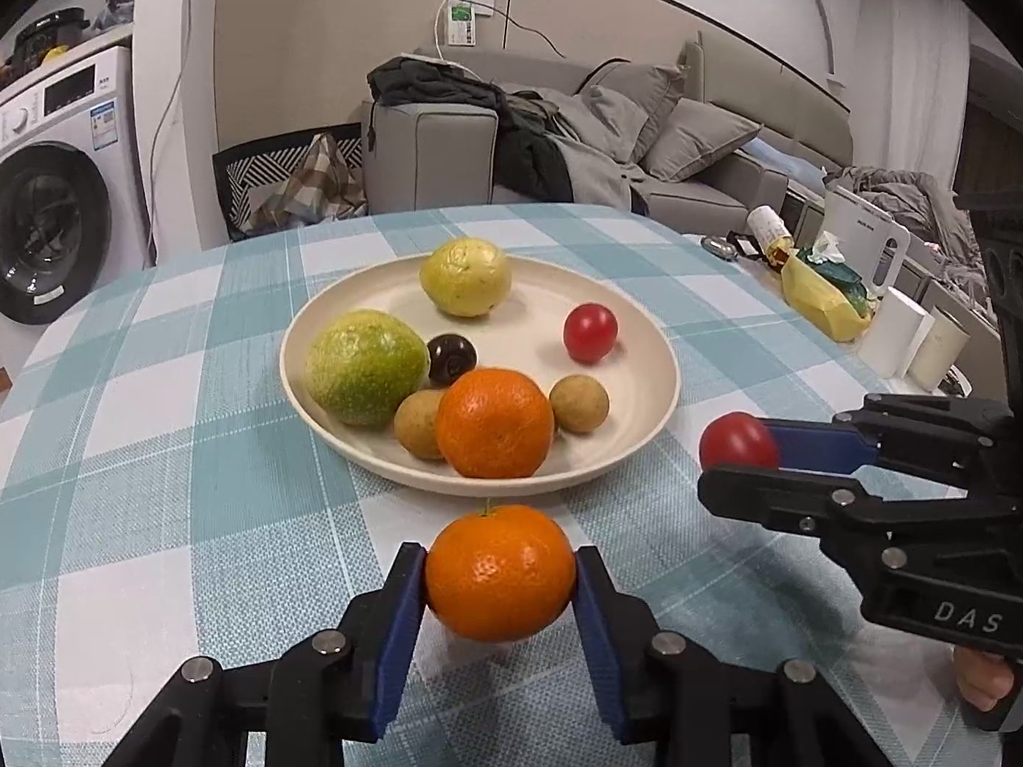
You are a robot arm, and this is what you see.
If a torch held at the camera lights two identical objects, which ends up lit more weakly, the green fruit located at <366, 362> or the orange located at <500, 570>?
the green fruit
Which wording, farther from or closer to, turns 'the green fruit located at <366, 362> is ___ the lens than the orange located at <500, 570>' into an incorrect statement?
closer to
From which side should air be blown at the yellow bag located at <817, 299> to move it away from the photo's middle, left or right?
left
